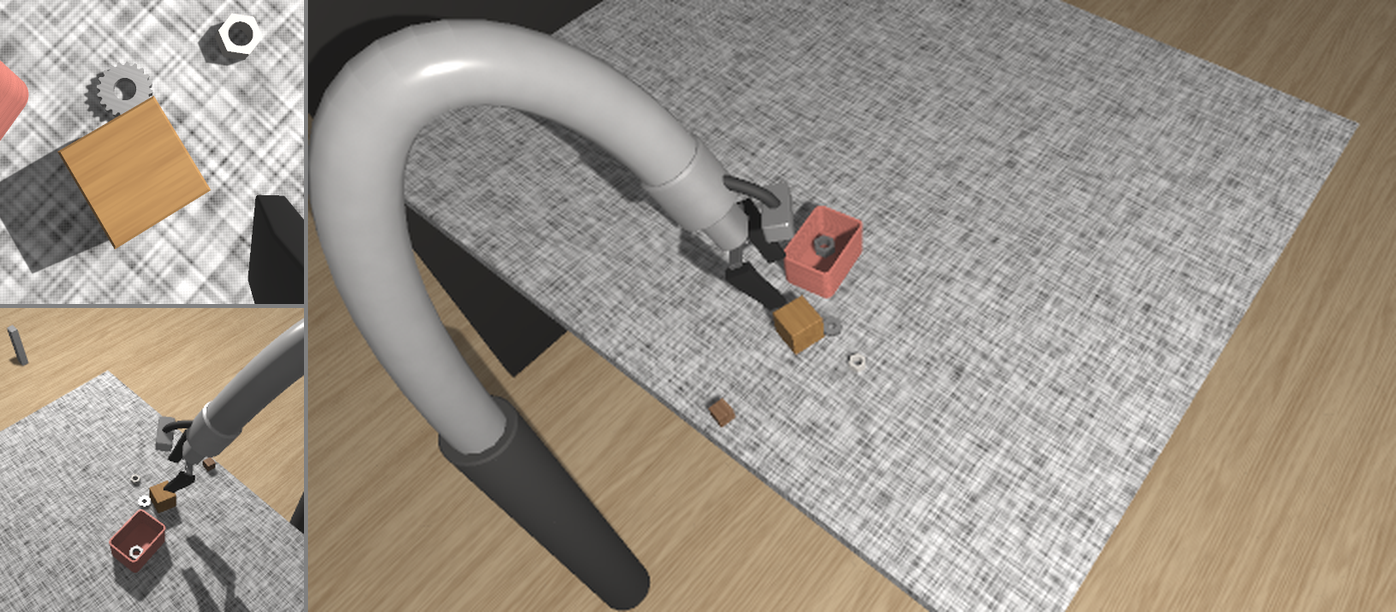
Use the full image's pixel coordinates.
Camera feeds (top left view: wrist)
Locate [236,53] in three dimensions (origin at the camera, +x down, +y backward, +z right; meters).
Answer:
(-0.048, -0.217, 0.041)

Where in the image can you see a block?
(134, 171)

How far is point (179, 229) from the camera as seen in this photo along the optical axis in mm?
219

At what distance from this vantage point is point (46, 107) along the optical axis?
0.22 metres

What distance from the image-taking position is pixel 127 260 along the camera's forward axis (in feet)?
0.71

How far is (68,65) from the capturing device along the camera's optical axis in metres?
0.22

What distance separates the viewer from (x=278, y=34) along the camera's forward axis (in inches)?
8.96

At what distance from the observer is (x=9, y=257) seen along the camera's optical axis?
0.21 metres

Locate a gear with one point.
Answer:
[117,78]

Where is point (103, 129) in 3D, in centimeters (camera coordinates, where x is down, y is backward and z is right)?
(-0.9, -17.6, -1.9)

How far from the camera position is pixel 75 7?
22.4 centimetres

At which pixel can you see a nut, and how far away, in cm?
[240,25], 22.1 cm

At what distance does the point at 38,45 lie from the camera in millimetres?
222
